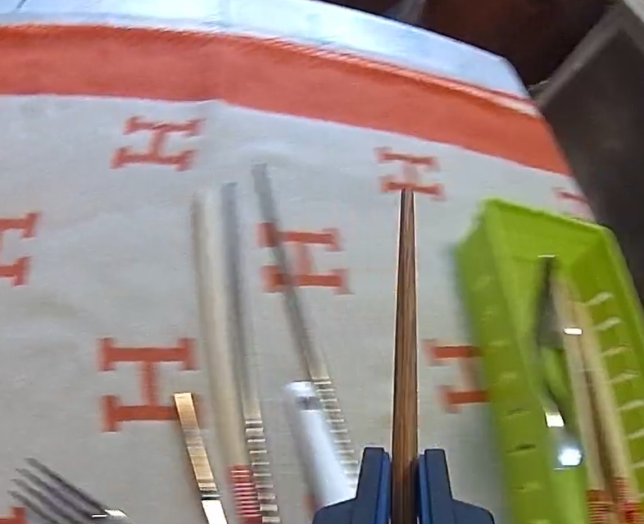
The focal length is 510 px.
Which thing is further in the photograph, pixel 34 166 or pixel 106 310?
pixel 34 166

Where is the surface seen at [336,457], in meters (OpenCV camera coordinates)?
(0.005, 0.094, 0.233)

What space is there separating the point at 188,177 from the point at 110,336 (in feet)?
0.376

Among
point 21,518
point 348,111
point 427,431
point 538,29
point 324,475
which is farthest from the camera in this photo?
point 538,29

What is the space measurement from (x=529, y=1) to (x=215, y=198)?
851 mm

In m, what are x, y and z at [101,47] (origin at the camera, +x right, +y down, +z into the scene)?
(-0.180, -0.173, 0.354)

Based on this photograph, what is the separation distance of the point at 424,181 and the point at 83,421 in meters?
0.284

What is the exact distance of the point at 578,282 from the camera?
0.365 metres

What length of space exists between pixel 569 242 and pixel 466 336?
0.124 meters

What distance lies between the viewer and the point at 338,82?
1.362 feet

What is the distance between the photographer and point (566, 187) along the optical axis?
0.453 m

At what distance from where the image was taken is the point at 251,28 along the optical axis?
43.2 cm

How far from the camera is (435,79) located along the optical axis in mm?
474

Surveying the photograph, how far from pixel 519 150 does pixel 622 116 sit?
0.555 metres

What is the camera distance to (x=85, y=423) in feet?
0.688

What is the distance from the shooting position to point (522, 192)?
418 millimetres

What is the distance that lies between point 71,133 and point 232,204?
12.3 cm

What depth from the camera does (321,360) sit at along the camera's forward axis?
266 millimetres

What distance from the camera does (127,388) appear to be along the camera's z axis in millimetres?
225

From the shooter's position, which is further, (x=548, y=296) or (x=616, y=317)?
(x=616, y=317)

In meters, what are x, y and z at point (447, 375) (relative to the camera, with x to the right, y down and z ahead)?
(0.073, 0.066, 0.286)

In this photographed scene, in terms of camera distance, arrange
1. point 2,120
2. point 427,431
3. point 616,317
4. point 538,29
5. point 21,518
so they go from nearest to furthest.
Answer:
1. point 21,518
2. point 427,431
3. point 2,120
4. point 616,317
5. point 538,29

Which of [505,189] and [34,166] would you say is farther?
[505,189]
